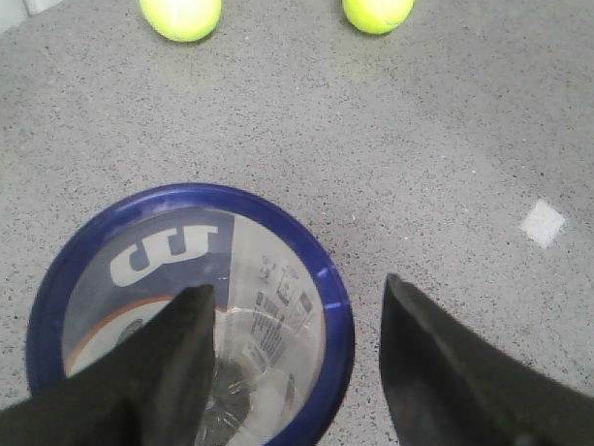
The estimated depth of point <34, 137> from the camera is 362 millimetres.
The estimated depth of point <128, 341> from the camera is 90 millimetres.
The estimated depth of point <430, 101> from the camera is 437 millimetres.
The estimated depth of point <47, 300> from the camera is 117 millimetres.
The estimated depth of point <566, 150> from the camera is 436 millimetres.
